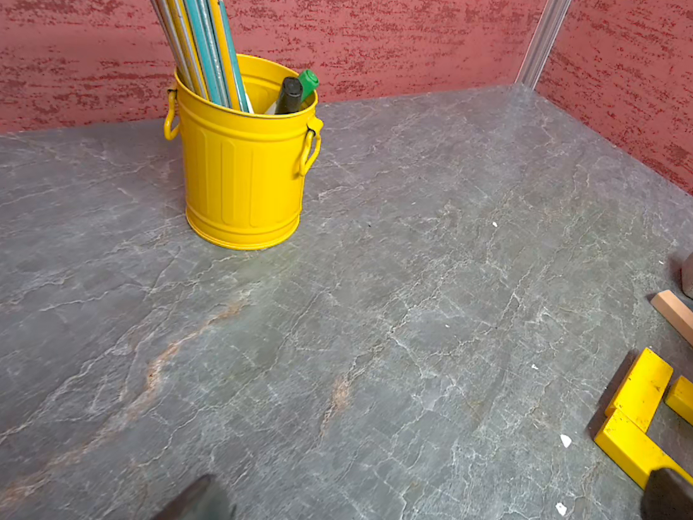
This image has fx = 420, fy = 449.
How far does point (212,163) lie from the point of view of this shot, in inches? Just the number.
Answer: 13.1
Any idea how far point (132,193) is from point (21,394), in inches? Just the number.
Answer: 6.9
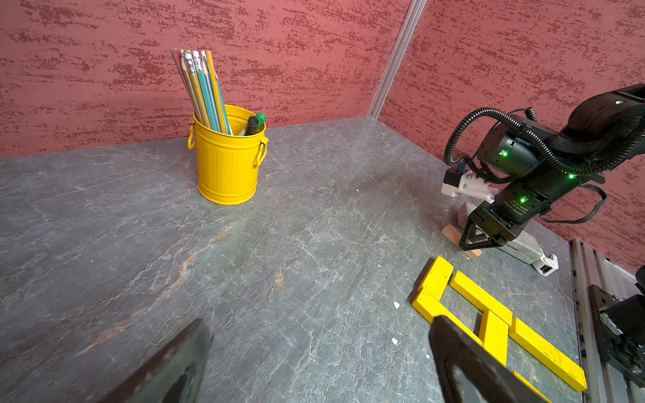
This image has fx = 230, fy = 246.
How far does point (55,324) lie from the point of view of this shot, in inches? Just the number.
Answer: 8.0
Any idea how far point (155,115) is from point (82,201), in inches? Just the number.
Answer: 7.5
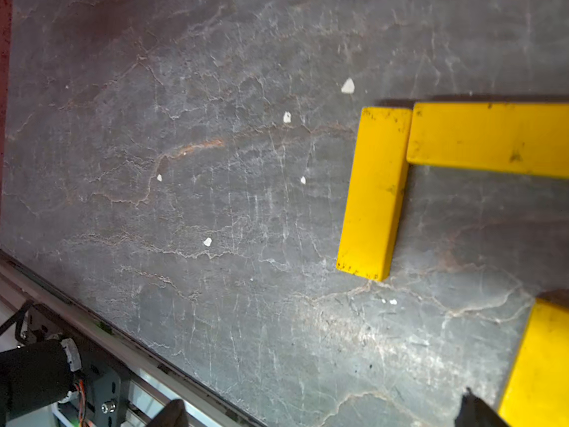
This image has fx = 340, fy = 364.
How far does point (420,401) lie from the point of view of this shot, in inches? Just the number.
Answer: 7.2
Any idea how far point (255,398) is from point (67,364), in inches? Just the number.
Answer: 9.1
